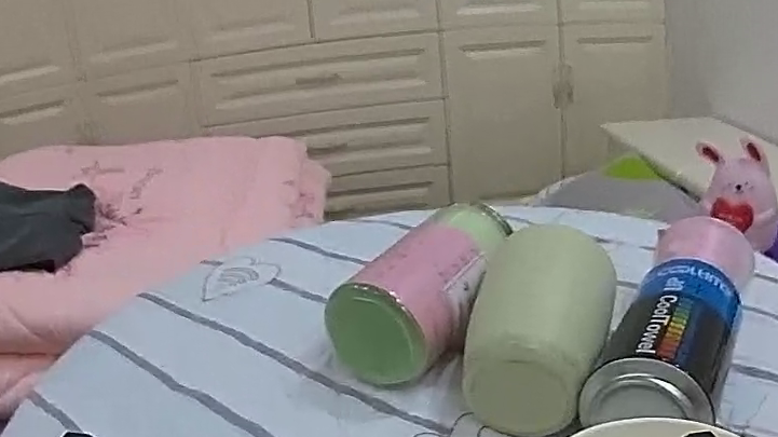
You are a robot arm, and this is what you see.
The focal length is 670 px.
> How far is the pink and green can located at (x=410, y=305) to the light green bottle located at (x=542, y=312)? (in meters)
0.069
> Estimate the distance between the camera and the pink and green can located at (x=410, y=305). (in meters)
0.343
